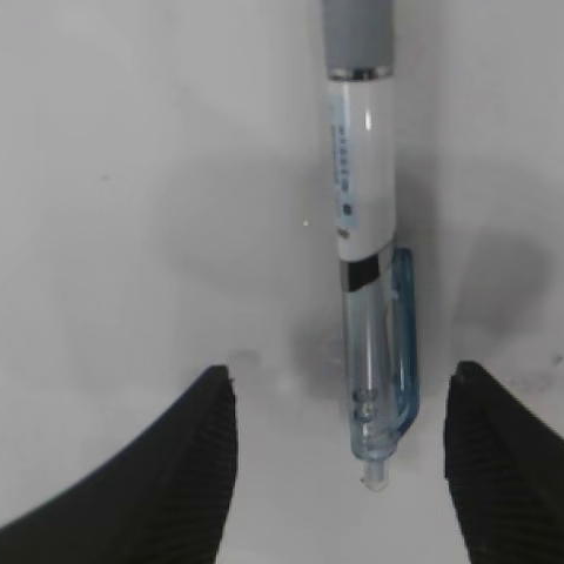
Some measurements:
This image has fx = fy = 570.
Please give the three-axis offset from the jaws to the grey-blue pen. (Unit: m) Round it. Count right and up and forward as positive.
(0.00, 0.06, 0.00)

